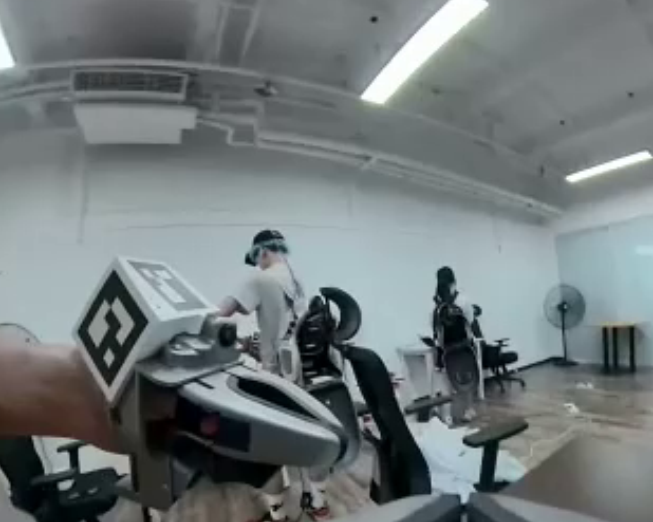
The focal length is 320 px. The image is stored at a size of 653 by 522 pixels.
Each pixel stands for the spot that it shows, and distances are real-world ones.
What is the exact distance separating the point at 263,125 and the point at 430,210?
219.5 centimetres

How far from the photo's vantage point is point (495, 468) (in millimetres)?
799

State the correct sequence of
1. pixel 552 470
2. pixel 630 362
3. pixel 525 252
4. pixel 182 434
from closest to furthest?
pixel 182 434
pixel 552 470
pixel 630 362
pixel 525 252

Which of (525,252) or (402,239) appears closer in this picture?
(402,239)

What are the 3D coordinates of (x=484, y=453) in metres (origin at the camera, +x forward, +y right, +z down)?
(0.814, 0.473, 0.622)

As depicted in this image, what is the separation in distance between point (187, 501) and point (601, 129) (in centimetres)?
601.6

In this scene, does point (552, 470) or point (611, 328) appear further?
point (611, 328)

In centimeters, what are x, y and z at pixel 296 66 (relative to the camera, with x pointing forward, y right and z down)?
(328.7, -40.6, -193.8)

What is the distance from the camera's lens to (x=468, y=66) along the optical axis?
10.301ft

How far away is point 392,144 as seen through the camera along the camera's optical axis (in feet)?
12.350

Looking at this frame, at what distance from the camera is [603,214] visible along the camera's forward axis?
12.393 ft

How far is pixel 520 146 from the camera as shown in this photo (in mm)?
4344

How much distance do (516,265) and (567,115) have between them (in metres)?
2.357

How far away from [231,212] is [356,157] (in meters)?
1.323

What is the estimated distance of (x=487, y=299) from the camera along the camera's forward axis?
4.020 meters

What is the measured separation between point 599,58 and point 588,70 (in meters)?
0.226

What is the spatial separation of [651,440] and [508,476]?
5.609ft

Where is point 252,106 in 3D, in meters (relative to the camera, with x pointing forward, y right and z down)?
(3.023, -0.714, -1.366)

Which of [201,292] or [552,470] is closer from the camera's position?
[552,470]

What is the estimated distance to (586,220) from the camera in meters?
4.047

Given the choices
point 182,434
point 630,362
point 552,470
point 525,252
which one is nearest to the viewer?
point 182,434

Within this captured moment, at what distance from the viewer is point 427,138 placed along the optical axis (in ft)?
12.921

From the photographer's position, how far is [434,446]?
3.621ft
